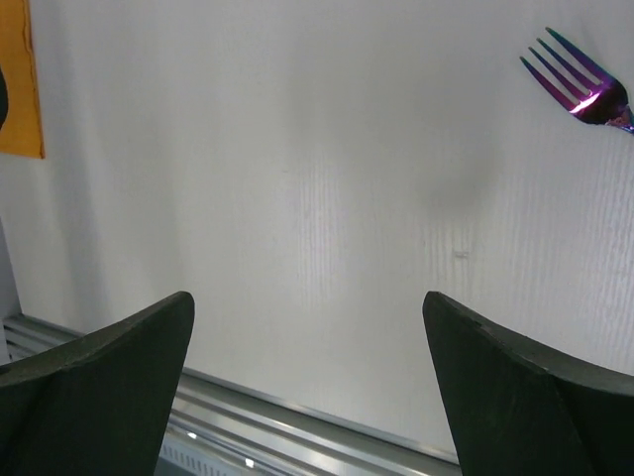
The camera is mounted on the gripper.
Q: Distance of pixel (606, 62) relative to pixel (354, 326)? I need it in millimetres.
A: Going straight from pixel (354, 326) to pixel (606, 62) covers 254mm.
Q: What's the distance between pixel (235, 19) and pixel (483, 286)? I need it in millimetres.
A: The direct distance between pixel (235, 19) and pixel (483, 286) works out to 296mm.
Q: Need depth of pixel (235, 19) from the camera. I need it in millimetres.
A: Pixel (235, 19) has a depth from the camera of 328mm.
Q: Need depth of pixel (483, 286) from the camera. I need it in millimetres.
A: The depth of pixel (483, 286) is 281mm.
Q: Could you estimate how far pixel (392, 274) is from the camera? I need it in millimetres.
A: Looking through the camera, pixel (392, 274) is about 313mm away.
Q: the depth at pixel (354, 326)? I need it in millimetres.
A: Seen from the camera, pixel (354, 326) lies at a depth of 343mm.
Q: Pixel (606, 62) — depth? I need it in millimetres.
A: The range from the camera to pixel (606, 62) is 221mm.
Q: Check whether pixel (290, 461) lies at a greater depth than pixel (310, 189).
A: Yes
